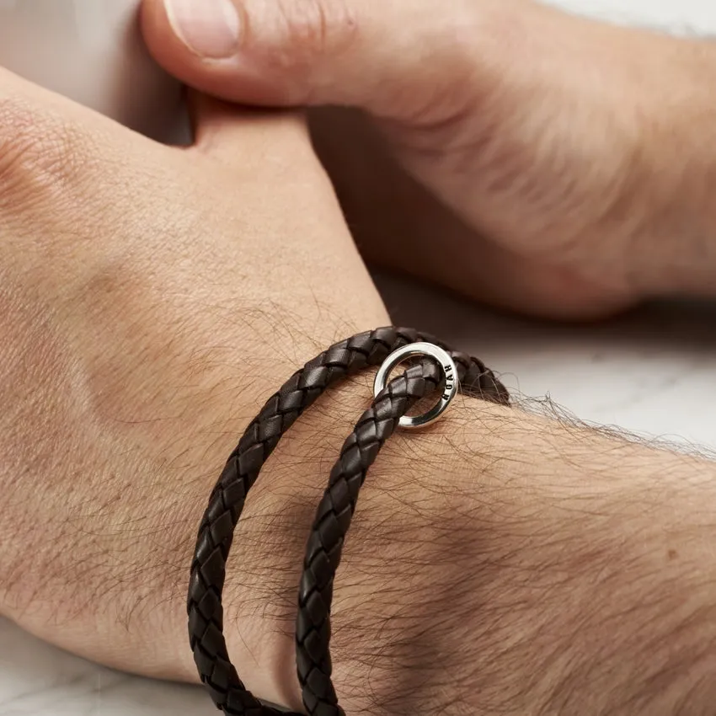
the silver ring charm @ (x=446, y=373) grip opening: 1.4 cm
the silver ring charm @ (x=446, y=373) observed depth: 23.1 cm
dist the double wrap leather cord @ (x=325, y=515) to the silver ring charm @ (x=446, y=373): 3.4 cm
